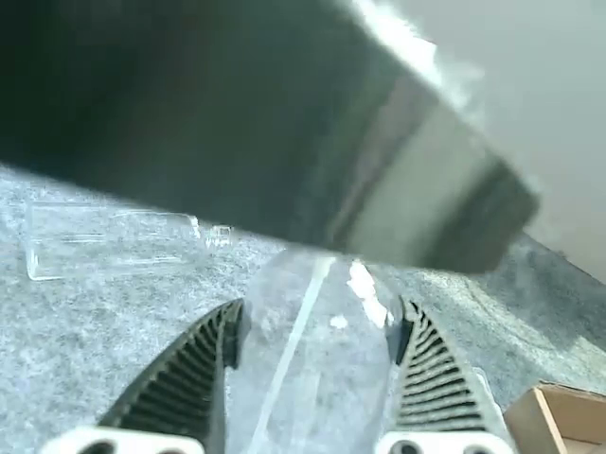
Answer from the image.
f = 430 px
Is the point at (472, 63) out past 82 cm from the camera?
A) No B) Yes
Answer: A)
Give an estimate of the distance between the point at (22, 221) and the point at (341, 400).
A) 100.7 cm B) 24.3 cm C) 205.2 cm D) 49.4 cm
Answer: B)
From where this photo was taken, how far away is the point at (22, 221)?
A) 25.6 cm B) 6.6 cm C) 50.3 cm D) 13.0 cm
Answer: A)
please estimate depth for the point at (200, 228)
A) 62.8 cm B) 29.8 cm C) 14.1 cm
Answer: B)
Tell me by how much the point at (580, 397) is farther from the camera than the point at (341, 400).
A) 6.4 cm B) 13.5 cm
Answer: B)
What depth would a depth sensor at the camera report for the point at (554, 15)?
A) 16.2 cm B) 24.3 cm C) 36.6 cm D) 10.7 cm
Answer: C)
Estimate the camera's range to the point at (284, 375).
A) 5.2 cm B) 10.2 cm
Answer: B)
